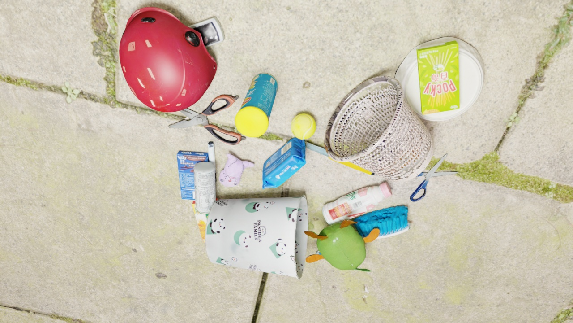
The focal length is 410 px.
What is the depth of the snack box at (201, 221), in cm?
126.6
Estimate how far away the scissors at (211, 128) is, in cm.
109.2
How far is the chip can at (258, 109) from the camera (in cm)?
94.4
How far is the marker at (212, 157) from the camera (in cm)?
115.7
